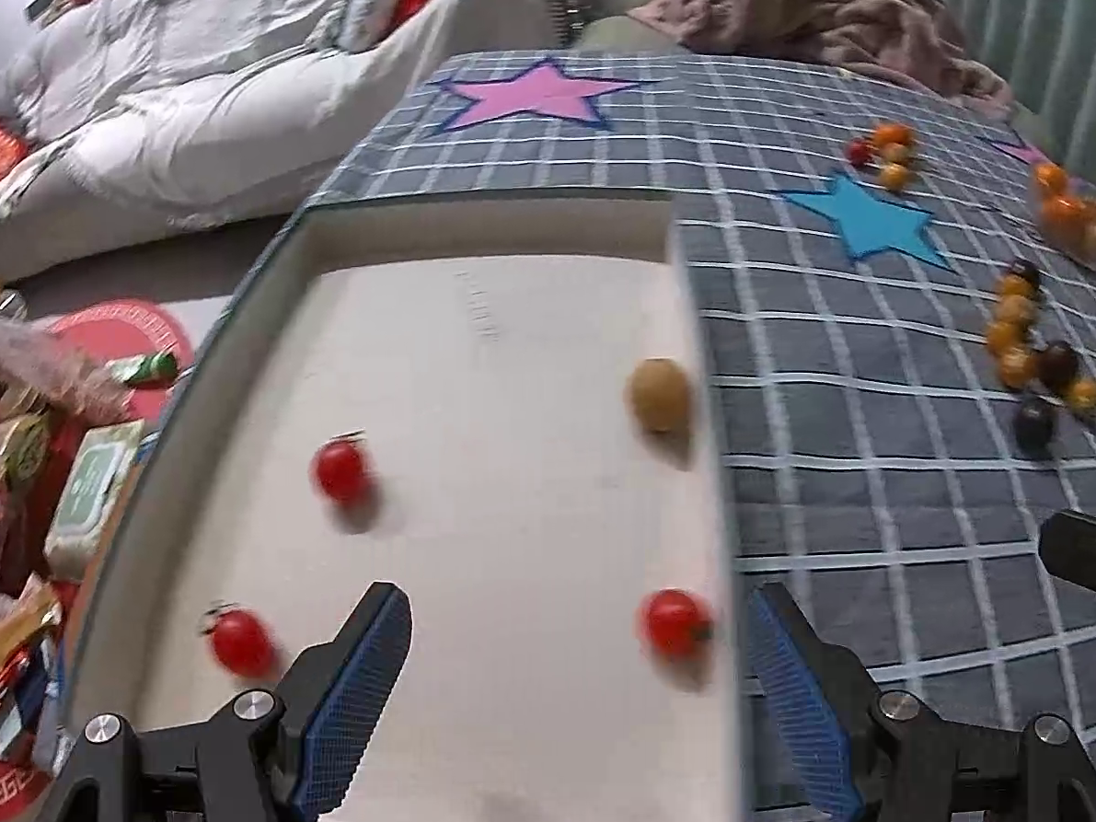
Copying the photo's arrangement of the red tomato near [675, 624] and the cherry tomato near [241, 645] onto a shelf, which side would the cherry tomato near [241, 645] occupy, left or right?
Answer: left
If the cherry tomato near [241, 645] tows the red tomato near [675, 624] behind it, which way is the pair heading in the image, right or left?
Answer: left
